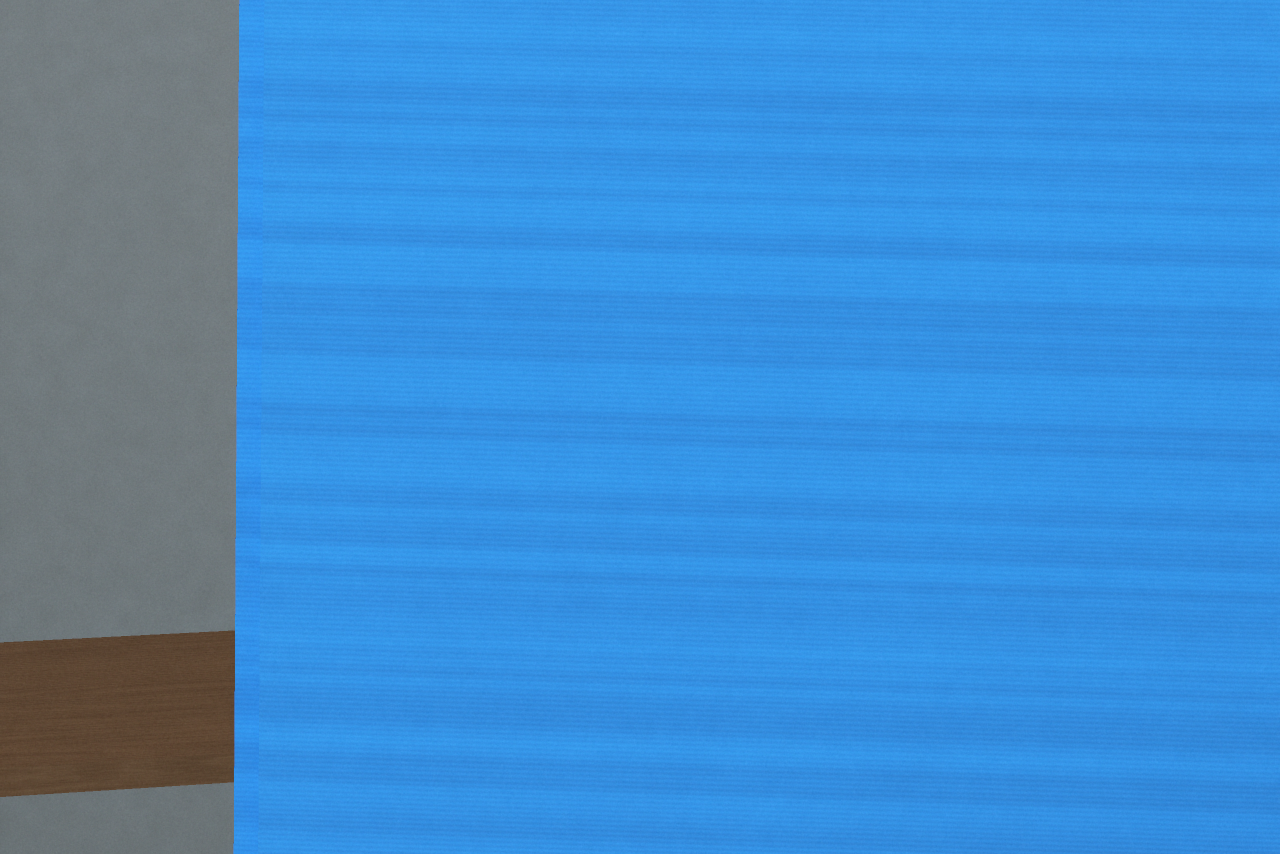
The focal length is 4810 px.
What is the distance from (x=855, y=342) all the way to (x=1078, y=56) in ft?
0.137

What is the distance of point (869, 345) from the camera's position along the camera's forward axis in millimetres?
557

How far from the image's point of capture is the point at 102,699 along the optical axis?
227.0 centimetres

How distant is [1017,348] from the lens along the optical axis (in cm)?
55.6

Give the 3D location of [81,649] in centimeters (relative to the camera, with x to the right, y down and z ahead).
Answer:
(-27.8, 11.1, 239.2)

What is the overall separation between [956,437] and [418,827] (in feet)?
0.259

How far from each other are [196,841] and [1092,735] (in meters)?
3.839

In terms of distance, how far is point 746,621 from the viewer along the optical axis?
1.846 feet

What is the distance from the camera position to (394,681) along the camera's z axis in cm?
56.7

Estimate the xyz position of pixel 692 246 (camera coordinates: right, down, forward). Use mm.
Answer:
(6, -21, 557)

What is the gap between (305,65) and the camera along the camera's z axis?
21.94 inches

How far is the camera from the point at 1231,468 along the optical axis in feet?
1.825

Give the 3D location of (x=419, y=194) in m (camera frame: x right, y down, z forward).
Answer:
(-0.026, -0.027, 0.558)

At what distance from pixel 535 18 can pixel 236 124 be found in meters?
3.719

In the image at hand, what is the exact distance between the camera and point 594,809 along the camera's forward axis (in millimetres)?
567

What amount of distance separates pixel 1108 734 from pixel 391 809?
0.085 meters

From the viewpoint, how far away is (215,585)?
14.165 feet

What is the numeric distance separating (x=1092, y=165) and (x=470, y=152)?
72 millimetres
